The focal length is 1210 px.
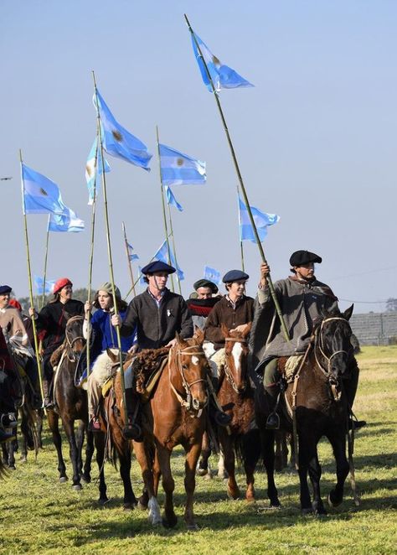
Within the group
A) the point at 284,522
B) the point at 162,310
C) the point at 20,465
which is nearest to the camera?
the point at 284,522

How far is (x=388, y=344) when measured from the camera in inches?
2963

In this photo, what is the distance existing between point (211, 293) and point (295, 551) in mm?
9685

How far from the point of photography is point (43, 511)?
13773 millimetres

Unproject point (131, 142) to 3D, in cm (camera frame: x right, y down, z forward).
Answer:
(-82, -167, 1492)

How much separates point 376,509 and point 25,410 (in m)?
5.71

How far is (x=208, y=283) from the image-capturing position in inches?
773

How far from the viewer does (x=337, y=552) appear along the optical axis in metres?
10.1

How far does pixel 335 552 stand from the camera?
10.1 meters

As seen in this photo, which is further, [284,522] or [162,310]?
[162,310]

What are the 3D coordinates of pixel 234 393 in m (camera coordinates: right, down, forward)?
(0.44, 1.41, 14.70)

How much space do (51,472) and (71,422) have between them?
154 centimetres

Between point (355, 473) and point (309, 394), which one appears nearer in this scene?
point (309, 394)

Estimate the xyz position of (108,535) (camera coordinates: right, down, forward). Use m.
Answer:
(-0.88, 2.51, 11.82)

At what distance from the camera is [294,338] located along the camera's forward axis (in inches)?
523

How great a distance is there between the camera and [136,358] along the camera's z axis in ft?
42.4

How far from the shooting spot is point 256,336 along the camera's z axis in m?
13.8

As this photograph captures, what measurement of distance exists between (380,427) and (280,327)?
9219 mm

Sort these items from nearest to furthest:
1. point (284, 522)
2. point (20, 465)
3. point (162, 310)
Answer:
point (284, 522) → point (162, 310) → point (20, 465)

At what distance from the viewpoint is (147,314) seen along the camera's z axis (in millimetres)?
14148

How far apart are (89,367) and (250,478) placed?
253 centimetres

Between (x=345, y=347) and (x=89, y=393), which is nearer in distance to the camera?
(x=345, y=347)

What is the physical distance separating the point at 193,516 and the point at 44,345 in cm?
809
